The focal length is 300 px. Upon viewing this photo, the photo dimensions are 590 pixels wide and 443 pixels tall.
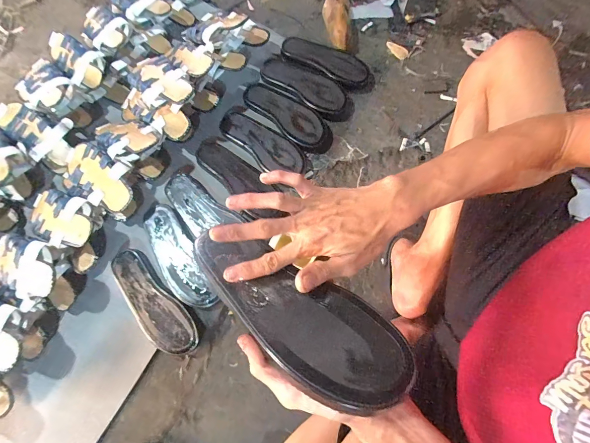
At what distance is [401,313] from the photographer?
557 mm

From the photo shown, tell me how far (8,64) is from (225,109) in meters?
0.738

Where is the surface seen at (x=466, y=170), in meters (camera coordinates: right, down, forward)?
(0.191, -0.056, 0.334)

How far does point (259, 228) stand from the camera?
0.306 m

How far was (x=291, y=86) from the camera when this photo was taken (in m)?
0.800

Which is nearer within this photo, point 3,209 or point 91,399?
point 91,399

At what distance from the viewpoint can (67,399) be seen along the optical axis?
2.011 feet

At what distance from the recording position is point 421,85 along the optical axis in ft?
2.629

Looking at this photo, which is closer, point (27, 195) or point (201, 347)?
point (201, 347)

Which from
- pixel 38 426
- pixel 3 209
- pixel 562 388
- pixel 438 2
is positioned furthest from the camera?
pixel 438 2

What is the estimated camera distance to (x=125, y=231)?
2.247 ft

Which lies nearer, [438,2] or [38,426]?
[38,426]

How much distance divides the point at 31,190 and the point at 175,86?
43.6 centimetres

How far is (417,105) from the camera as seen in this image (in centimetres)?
78.8

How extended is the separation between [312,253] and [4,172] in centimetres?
77.7

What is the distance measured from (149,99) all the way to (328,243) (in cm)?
63.1

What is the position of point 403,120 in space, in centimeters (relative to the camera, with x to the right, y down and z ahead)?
(28.3, -26.2, 77.9)

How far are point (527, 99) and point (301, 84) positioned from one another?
504 millimetres

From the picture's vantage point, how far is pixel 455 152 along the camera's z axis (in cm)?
35.4

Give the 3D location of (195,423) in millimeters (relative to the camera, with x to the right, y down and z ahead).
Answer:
(-194, 393, 583)

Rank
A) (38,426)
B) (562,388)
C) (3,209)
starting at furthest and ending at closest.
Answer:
(3,209), (38,426), (562,388)

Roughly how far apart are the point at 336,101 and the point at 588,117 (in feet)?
1.780

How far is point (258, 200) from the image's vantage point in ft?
1.013
